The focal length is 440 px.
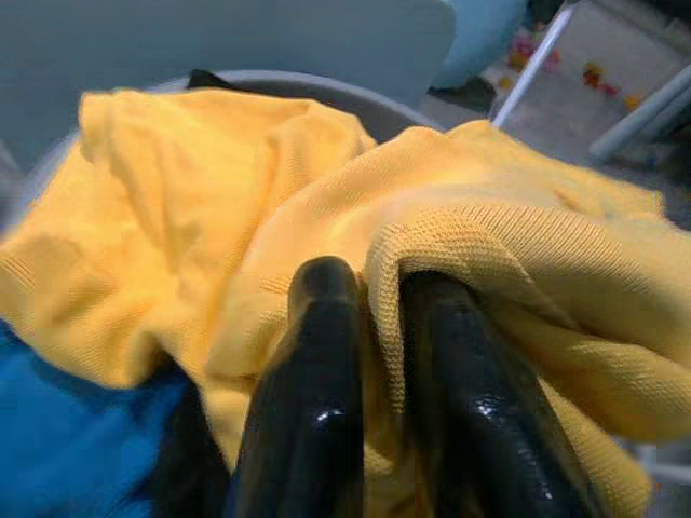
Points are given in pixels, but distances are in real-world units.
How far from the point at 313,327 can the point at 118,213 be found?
174mm

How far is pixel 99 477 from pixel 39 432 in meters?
0.030

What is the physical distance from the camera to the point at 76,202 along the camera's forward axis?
19.9 centimetres

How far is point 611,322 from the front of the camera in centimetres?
8.4

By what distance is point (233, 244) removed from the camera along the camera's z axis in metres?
0.170

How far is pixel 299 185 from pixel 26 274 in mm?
108

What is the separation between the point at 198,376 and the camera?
0.498ft

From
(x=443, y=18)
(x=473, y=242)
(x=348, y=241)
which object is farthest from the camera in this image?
(x=443, y=18)

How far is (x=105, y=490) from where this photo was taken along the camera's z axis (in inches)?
6.48

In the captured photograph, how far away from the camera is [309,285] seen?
0.076 metres

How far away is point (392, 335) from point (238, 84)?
26.9 cm

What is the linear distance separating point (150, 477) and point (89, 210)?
119mm

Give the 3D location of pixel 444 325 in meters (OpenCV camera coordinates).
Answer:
(0.015, 0.010, 0.067)

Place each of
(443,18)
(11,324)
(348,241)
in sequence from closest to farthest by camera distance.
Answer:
(348,241), (11,324), (443,18)

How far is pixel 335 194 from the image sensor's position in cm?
13.2

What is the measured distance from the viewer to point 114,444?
169 millimetres

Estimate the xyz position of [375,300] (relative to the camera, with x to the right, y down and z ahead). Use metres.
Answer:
(0.005, 0.007, 0.076)

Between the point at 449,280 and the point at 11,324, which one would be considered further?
the point at 11,324

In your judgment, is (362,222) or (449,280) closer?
(449,280)

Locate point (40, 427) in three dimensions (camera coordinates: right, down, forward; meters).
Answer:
(-0.119, 0.066, 0.168)

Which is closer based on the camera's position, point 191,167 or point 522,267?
point 522,267

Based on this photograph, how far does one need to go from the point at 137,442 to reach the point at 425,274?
150 millimetres

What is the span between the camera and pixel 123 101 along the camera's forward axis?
211 millimetres
